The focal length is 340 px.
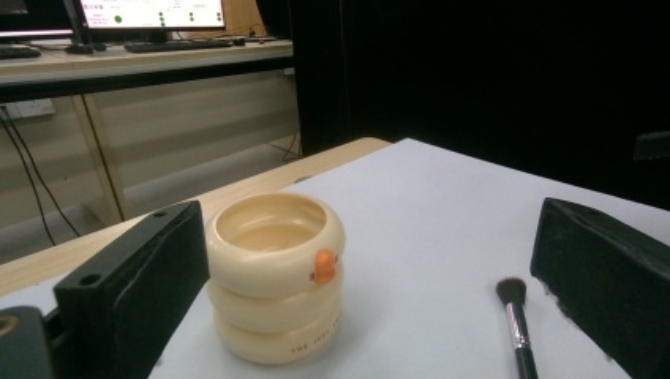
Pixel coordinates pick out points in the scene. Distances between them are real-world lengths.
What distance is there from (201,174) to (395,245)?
1569 mm

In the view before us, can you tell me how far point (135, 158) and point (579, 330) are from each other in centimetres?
150.7

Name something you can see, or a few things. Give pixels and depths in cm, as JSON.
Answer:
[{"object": "thicker makeup brush", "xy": [515, 315], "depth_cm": 28.2}]

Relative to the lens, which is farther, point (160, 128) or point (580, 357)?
point (160, 128)

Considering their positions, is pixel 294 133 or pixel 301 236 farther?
pixel 294 133

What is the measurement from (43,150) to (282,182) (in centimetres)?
106.2

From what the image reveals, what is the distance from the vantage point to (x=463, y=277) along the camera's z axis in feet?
1.103

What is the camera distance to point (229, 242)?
266mm

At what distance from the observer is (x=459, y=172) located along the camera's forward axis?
55.2cm

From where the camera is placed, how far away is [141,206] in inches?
59.64

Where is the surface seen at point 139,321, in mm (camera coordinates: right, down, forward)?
(-36, 25, 63)

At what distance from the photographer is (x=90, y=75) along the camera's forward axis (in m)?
0.883

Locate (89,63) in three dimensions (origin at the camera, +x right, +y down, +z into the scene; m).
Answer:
(-0.820, -0.419, 1.132)

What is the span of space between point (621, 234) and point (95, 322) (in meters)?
0.100

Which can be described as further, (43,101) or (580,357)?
(43,101)

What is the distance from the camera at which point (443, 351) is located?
263 millimetres

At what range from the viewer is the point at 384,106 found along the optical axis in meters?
1.394

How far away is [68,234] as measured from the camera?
1290 millimetres
